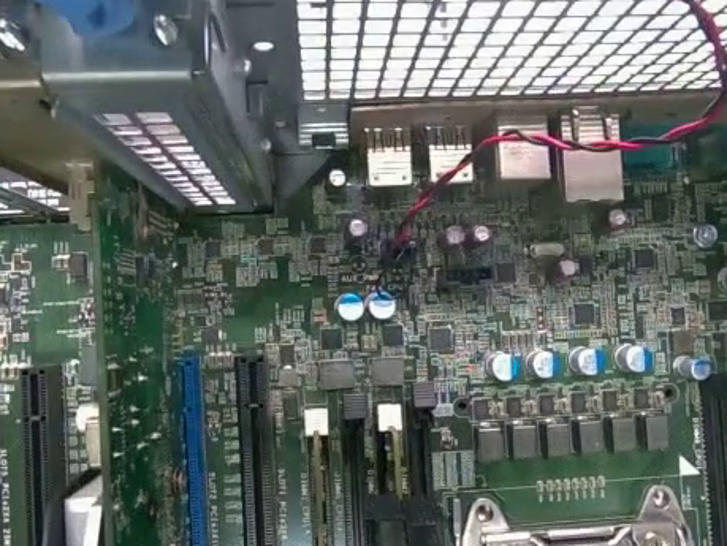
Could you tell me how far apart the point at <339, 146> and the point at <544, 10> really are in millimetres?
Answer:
They're about 73 mm apart.
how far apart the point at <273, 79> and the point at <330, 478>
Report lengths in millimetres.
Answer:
Around 115 mm.
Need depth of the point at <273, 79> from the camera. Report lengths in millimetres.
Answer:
Estimated at 141 mm.
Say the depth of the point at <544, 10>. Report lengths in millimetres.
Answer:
Roughly 114 mm from the viewpoint.
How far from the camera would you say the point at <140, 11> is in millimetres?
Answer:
Somewhere near 82 mm.
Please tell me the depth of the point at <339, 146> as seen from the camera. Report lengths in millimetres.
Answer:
About 174 mm from the camera.
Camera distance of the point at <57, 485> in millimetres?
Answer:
Roughly 182 mm from the viewpoint.
